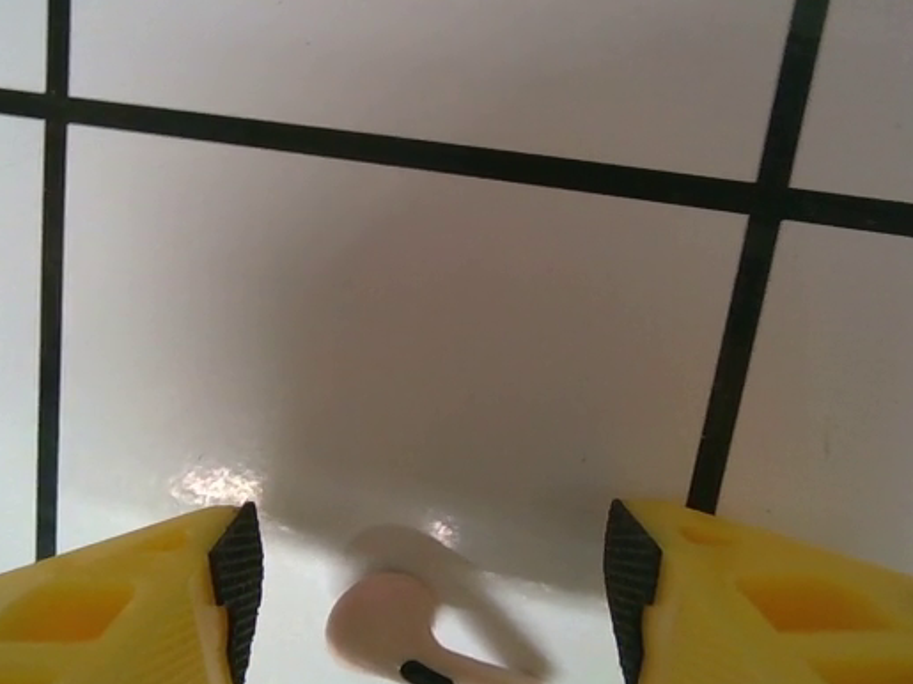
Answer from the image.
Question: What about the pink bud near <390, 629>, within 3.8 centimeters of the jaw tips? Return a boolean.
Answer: true

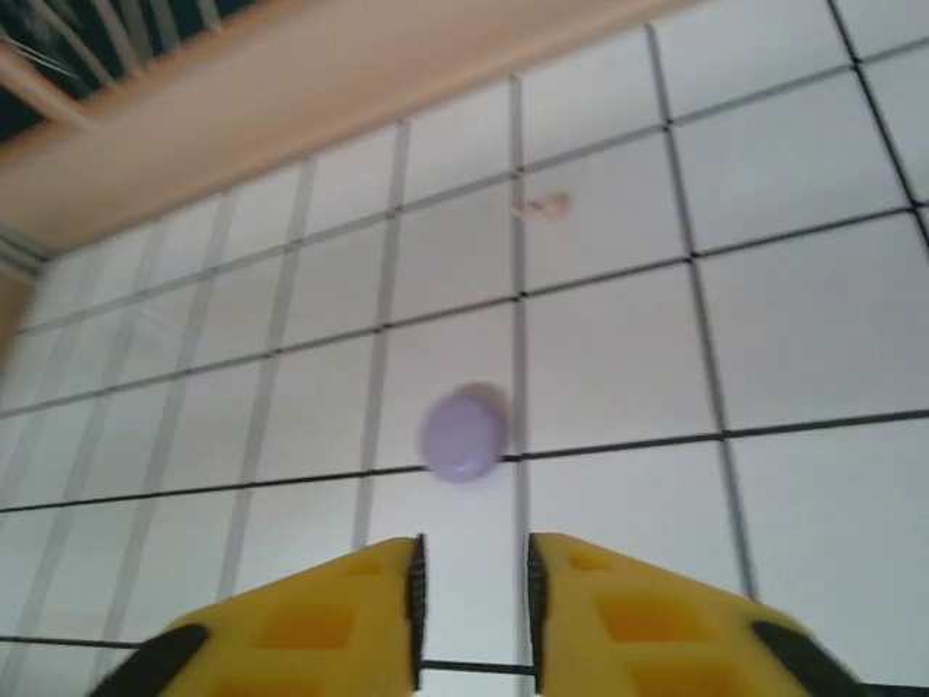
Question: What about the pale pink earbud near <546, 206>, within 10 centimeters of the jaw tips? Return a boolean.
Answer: false

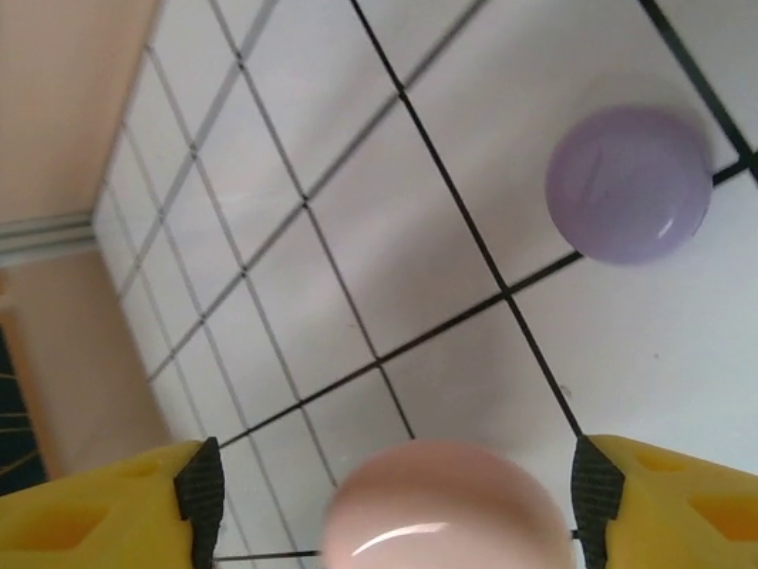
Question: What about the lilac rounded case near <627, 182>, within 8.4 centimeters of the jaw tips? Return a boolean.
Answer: false

